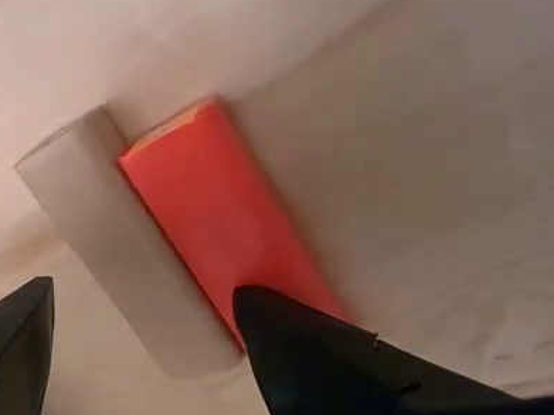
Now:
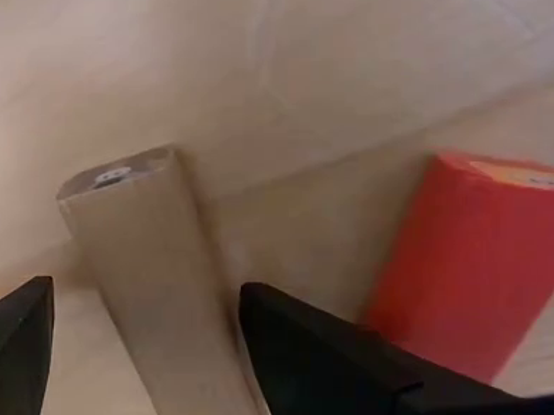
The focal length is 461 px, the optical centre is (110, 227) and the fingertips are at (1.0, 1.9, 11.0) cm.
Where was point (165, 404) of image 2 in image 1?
[146, 334]
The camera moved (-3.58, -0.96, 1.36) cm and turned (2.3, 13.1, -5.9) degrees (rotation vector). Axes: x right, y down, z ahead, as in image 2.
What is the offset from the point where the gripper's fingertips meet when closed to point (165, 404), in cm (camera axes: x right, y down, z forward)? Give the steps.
Same point in image 1: (146, 334)
Lens distortion: small
With the camera's turn undone = (146, 334) rotated by (-2.3, -13.1, 5.9) degrees = (27, 353)
Disparity in x = 27 - 165 = -138 px
Pixels from centre = 27 - 110 = -83 px
Depth = (focal length * move right - pixels from centre * move ahead) / disparity = (461 * (-3.58) - (-83) * 1.36) / (-138) = (-1650.38 - (-112.88)) / (-138) = -1537.5 / (-138) = 11.1 cm
Right of the camera = (x - centre x) * depth / focal length = (165 - 110) * 11.1 / 461 = 1.3 cm
Down from the camera = (y - centre y) * depth / focal length = (404 - 227) * 11.1 / 461 = 4.3 cm
From the fingertips = (right, down, depth) - fingertips = (1.3, 4.3, 11.1) - (1.0, 1.9, 11.0) = (0.3, 2.4, 0.1) cm
Would the fingertips close on that exact spot? no
